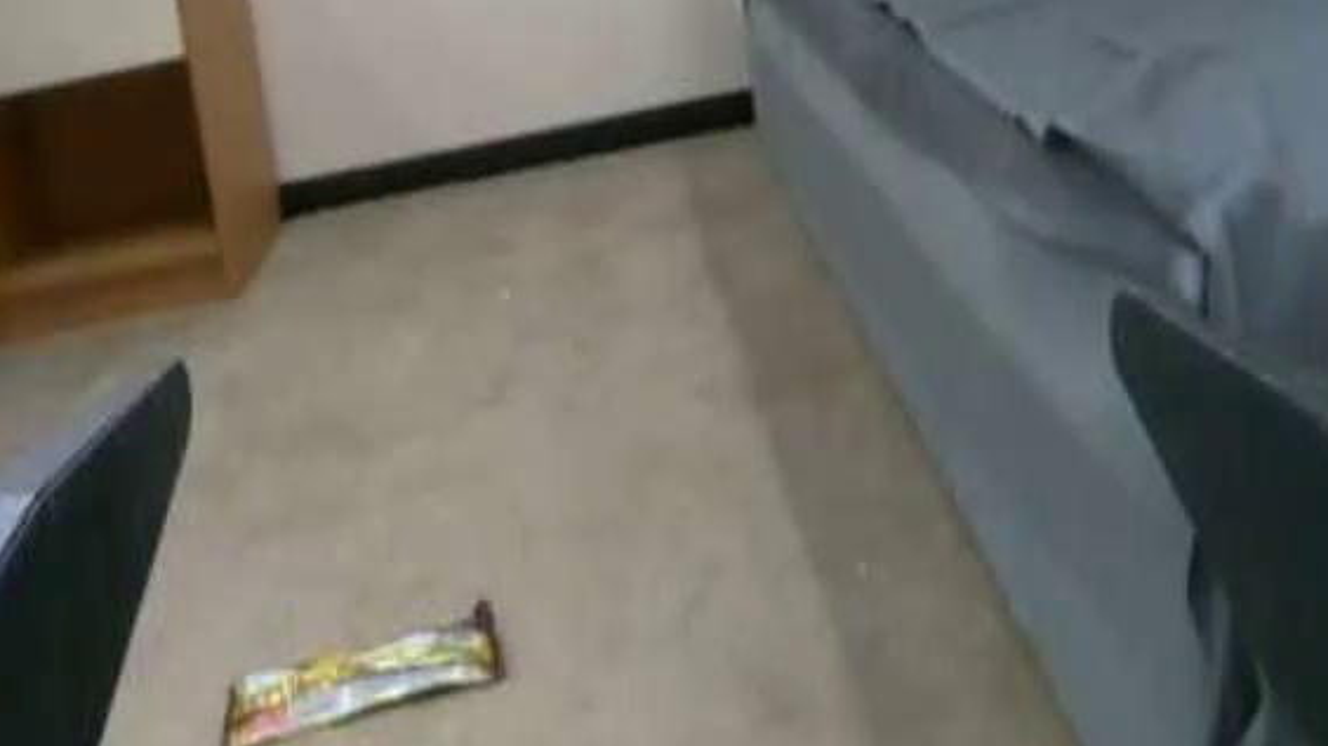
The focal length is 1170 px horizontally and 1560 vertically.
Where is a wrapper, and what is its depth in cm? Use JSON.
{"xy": [363, 681], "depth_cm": 87.8}
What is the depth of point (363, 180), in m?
2.003
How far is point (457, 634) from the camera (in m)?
0.905
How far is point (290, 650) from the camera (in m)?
0.931
